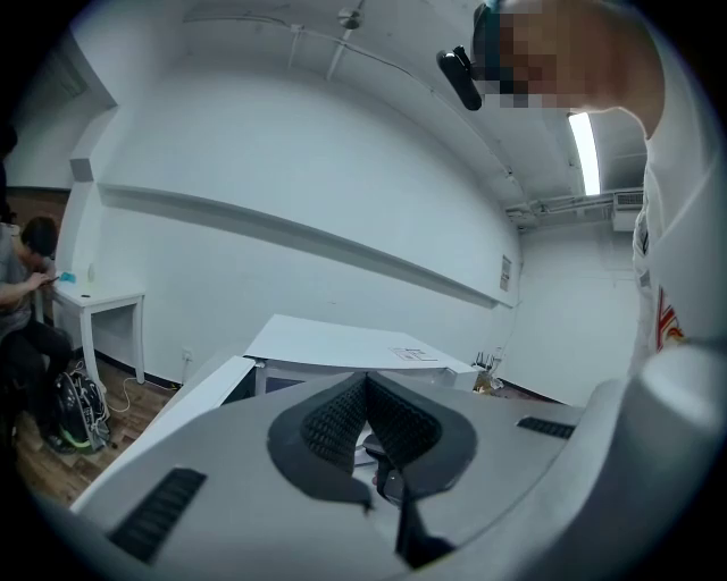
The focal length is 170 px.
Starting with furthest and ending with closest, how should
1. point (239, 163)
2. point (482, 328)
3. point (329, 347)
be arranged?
point (482, 328) → point (239, 163) → point (329, 347)

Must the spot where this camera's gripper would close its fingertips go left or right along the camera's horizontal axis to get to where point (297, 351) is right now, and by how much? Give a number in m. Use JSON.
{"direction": "left", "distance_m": 0.111}

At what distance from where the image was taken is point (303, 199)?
1052 mm

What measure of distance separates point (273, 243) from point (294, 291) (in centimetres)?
37.9

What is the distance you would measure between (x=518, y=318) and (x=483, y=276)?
55.97 inches

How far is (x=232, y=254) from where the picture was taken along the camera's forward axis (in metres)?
1.007

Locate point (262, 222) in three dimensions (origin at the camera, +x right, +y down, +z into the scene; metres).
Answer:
(-0.715, -0.476, 1.074)

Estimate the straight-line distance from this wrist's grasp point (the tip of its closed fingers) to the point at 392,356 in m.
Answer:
0.223

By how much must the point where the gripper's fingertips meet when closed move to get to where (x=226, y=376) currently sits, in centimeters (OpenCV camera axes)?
(-14.6, 3.4, 2.5)

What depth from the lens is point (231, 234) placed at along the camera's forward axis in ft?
3.246

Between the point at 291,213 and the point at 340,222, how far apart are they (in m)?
0.341

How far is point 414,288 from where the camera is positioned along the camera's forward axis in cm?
165.4

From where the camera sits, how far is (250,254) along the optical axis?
1.061 meters

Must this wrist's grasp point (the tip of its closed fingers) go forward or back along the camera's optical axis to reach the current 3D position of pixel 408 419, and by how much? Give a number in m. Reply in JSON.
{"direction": "back", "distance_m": 0.039}

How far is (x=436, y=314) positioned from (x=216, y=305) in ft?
6.657

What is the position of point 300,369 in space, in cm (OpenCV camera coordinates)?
(-8.6, 10.9, 21.3)

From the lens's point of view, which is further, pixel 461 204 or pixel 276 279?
pixel 461 204

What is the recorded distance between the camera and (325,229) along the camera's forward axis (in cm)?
112.9

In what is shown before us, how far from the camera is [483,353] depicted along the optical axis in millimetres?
2339

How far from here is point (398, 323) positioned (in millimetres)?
1602

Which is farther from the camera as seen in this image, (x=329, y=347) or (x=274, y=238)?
(x=274, y=238)

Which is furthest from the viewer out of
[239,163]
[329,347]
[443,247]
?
[443,247]

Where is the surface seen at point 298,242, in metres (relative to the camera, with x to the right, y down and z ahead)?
(-0.481, -0.350, 1.194)

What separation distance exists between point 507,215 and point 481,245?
1215 millimetres

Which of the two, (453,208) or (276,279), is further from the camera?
(453,208)

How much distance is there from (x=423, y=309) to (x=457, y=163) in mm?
1830

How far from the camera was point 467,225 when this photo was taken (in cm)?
176.7
